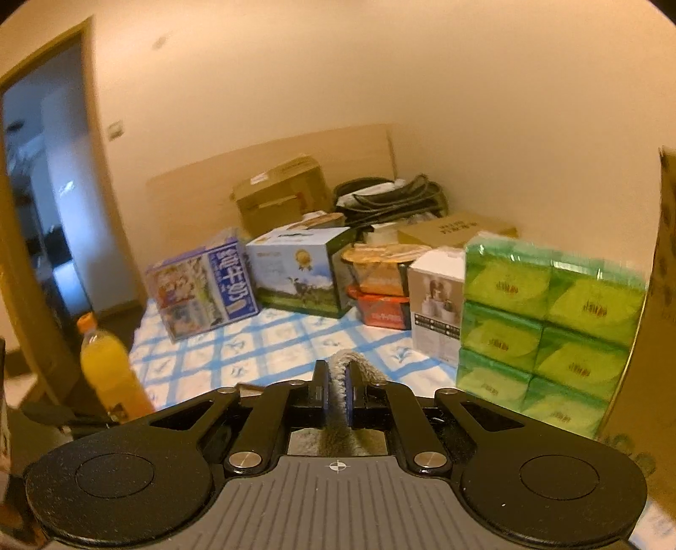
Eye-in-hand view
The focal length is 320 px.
Q1. Let me know how far beyond the point at (411, 455) the point at (157, 116) sits along the viewing direction.
A1. Approximately 120.1 cm

Q2. For the point at (197, 392) and the point at (443, 226), which is farther from the camera?
A2. The point at (443, 226)

Q3. Is the point at (383, 80) or the point at (119, 302) the nearer one?
A3. The point at (383, 80)

Q4. Less than 130 cm between the lens and the point at (160, 321)?
A4. Yes

Q5. What is the true 3D distance from the point at (157, 116) to the point at (197, 392)?
A5. Approximately 144.9 cm

